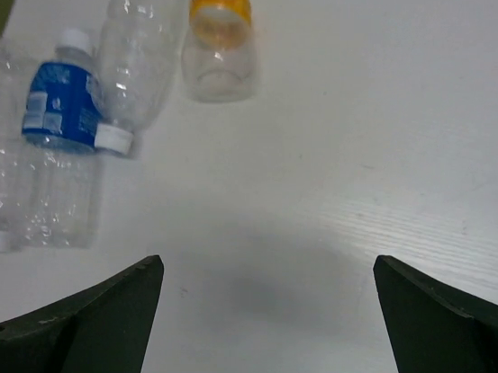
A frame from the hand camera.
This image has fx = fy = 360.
- the blue-labelled bottle seen at [62, 105] offset from the fingertips along pointing direction (cm): 19.7
- the blue-labelled bottle seen at [62, 105] side relative to gripper (left/right): left
